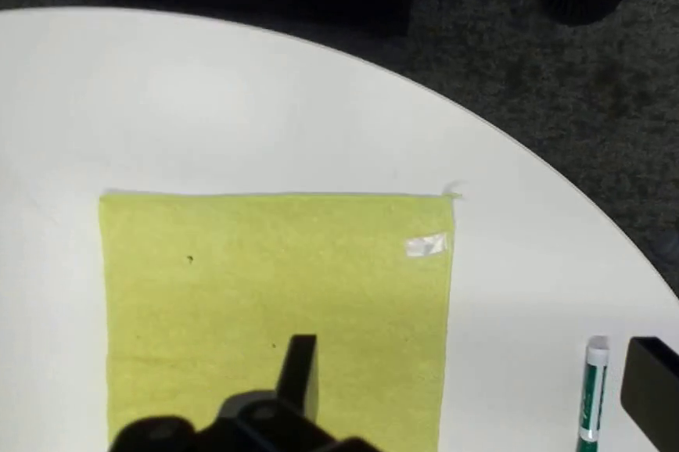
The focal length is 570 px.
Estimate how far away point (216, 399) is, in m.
0.55
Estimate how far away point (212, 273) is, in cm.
52.6
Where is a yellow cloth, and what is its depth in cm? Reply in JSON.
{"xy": [283, 289], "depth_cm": 53.1}
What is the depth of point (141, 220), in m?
0.52
